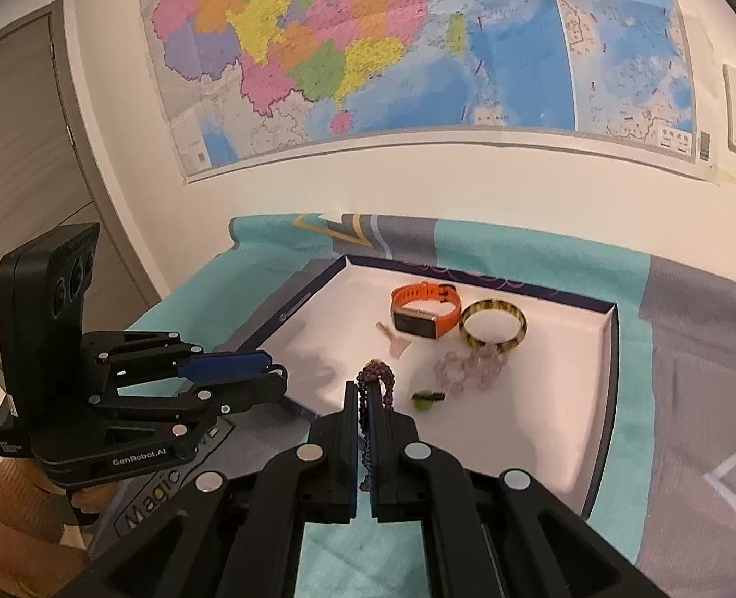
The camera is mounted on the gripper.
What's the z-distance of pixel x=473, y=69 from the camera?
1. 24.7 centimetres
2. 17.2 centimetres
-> 1.
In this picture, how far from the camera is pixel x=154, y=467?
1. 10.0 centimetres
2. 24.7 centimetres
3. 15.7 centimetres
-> 1.
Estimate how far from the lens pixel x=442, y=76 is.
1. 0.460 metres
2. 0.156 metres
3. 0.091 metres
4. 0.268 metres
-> 4.
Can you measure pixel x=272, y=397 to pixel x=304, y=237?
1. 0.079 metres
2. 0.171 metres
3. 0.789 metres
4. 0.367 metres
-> 4.
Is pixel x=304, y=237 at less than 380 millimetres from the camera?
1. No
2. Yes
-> 1.
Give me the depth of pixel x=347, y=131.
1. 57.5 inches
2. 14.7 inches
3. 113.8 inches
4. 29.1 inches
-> 2.
